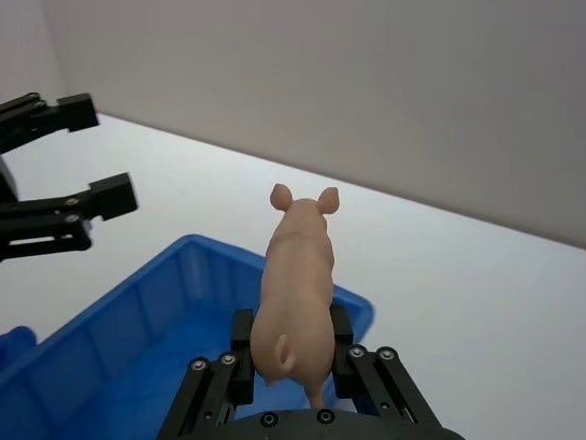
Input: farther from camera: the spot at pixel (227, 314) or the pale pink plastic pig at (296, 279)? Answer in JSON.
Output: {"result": "spot at pixel (227, 314)"}
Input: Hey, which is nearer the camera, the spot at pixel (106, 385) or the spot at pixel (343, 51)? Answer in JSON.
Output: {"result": "spot at pixel (106, 385)"}
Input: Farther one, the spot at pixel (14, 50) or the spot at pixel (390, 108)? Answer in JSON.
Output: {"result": "spot at pixel (14, 50)"}
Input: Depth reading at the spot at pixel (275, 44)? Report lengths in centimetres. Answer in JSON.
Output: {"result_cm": 53.3}
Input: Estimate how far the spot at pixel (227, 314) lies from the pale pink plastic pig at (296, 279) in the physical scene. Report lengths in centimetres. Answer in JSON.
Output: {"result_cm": 23.0}
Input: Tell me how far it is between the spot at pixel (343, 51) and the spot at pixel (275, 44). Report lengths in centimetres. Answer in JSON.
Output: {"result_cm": 9.4}
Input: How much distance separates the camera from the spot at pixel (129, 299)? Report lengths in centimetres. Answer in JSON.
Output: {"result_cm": 31.7}
